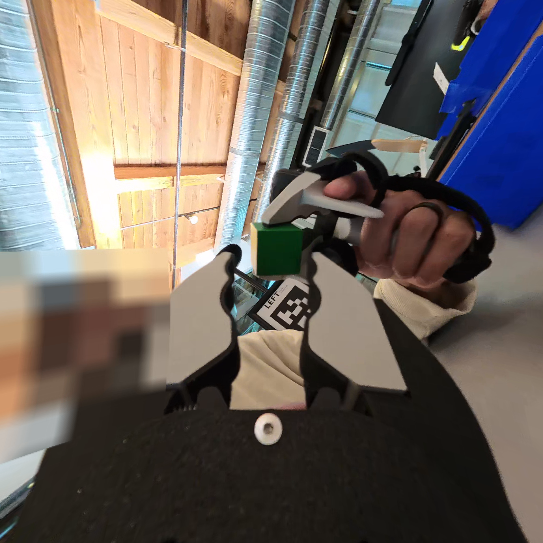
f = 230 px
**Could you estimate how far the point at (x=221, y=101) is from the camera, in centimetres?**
It's 294.9 cm away.

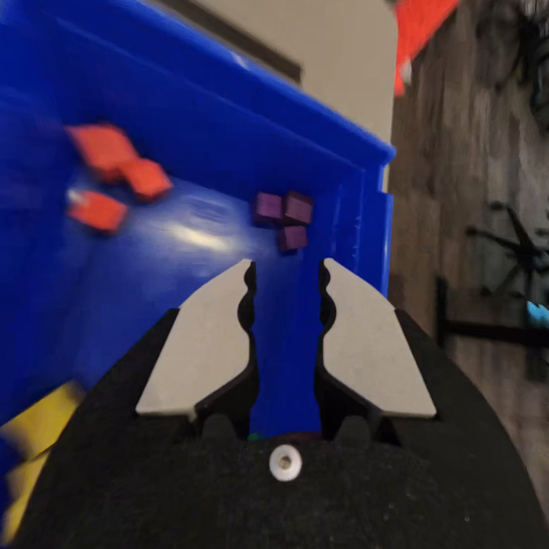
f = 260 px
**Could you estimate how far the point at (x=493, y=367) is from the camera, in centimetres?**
It's 157.5 cm away.

